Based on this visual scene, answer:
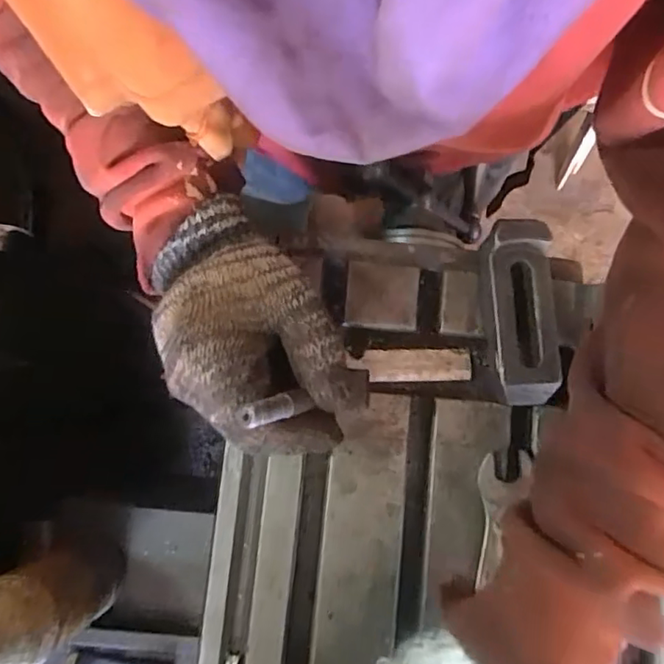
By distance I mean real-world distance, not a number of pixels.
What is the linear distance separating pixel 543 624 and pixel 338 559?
0.154 m

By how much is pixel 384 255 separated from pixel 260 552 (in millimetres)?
210

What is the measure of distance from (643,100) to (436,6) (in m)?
0.101

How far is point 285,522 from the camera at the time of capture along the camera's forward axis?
36.2 cm

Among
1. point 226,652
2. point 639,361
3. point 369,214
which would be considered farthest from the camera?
point 369,214

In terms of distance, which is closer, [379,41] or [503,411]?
[379,41]

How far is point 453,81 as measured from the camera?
21.5 centimetres

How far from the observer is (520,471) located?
36.6 centimetres

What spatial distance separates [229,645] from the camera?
0.351m

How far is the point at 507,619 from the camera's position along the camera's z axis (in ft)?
0.786

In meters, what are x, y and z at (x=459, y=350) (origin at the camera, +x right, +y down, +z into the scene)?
(0.091, 0.013, 0.411)

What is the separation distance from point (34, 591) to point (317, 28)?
0.391 m

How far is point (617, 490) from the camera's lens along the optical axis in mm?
234

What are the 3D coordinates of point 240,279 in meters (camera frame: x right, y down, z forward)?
(-0.048, -0.029, 0.310)

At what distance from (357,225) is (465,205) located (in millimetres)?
794

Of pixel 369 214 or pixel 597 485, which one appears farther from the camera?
pixel 369 214

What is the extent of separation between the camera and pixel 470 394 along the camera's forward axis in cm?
40.0

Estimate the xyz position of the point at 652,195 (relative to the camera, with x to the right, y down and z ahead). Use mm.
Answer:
(153, -66, 271)

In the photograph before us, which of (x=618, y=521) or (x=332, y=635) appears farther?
(x=332, y=635)

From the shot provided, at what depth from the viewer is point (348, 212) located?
134.4 centimetres

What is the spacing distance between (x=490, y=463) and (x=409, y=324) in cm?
10.2

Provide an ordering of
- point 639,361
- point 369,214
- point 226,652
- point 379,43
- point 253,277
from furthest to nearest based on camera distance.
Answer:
point 369,214
point 226,652
point 253,277
point 639,361
point 379,43

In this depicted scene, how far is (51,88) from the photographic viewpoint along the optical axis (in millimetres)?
322
